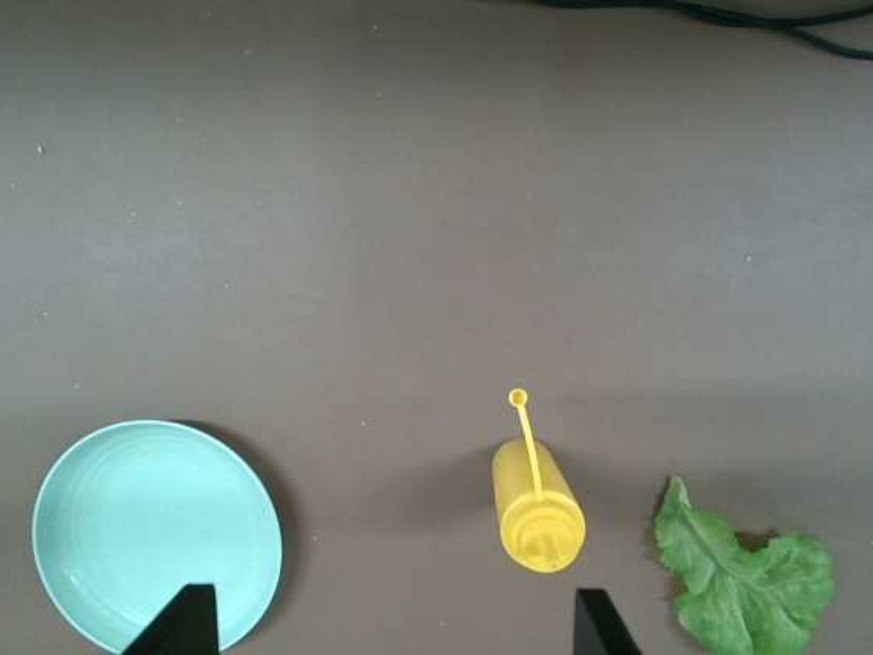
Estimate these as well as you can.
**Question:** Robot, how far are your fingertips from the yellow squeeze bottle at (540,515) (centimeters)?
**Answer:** 17.9cm

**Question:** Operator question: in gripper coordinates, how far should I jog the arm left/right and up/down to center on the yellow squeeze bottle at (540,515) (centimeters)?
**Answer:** 6.6cm to the right and 3.3cm down

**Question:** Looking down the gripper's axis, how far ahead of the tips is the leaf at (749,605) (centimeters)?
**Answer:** 29.2cm

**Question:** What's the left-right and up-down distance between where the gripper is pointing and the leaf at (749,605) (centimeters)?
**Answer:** 25.5cm to the right and 15.2cm down

